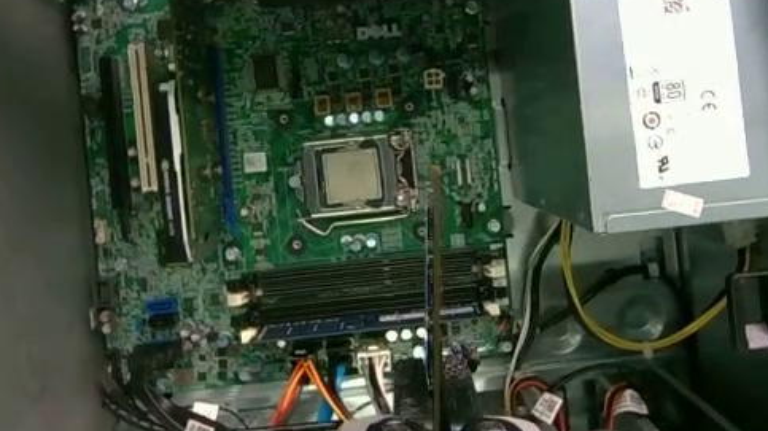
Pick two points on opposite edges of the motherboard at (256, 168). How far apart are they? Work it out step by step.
Actual span ≈ 24.1 cm
Edges: (92, 180), (496, 151)
Apparent span = sqrt((496 - 92)^2 + (180 - 151)^2) = 405 px
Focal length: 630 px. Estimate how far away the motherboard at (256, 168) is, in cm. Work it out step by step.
Distance = focal length * actual span / apparent span = 630 * 24.1 / 405 = 37.5 cm
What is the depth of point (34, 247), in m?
0.310
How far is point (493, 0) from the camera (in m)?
0.379
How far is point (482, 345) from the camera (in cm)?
37.7
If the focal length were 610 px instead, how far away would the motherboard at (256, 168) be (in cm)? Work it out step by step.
Distance = focal length * actual span / apparent span = 610 * 24.1 / 405 = 36.3 cm
